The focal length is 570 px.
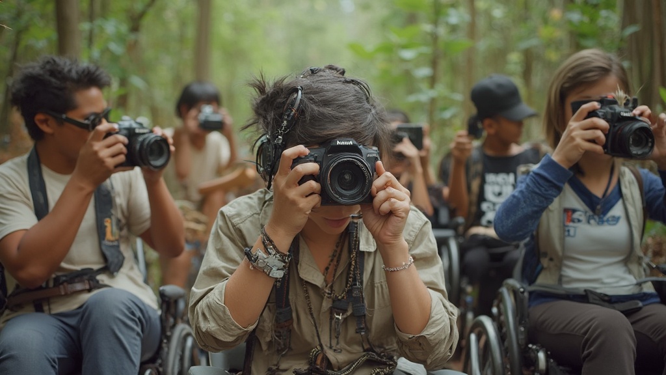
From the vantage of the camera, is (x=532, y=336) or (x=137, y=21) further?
(x=137, y=21)

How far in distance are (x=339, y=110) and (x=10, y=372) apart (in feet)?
4.49

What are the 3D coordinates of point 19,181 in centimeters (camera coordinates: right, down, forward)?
(-129, -3, 236)

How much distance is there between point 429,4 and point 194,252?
11.8ft

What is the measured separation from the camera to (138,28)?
621 centimetres

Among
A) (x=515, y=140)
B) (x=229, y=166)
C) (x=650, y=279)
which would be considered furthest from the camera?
(x=229, y=166)

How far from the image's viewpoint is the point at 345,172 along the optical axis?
5.29 ft

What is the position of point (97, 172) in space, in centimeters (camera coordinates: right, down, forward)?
(-93, -6, 226)

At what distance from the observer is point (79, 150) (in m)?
2.47

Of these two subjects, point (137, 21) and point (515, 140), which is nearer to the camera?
point (515, 140)

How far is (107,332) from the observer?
2.04m

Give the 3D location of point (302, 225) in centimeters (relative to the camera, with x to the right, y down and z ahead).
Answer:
(-9, 11, 166)

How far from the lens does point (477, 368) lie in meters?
2.31

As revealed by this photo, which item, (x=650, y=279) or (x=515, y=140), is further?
(x=515, y=140)

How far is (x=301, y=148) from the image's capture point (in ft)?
5.25

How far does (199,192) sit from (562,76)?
3.29 m

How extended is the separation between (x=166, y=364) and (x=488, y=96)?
2635 millimetres

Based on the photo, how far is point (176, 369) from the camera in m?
2.28

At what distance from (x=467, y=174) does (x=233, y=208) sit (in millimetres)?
2377

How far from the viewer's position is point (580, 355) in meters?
2.04

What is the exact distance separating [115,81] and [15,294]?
4.79 m

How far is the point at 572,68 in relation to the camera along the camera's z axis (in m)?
2.46

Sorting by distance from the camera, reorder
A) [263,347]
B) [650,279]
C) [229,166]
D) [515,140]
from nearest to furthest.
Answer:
[263,347] < [650,279] < [515,140] < [229,166]
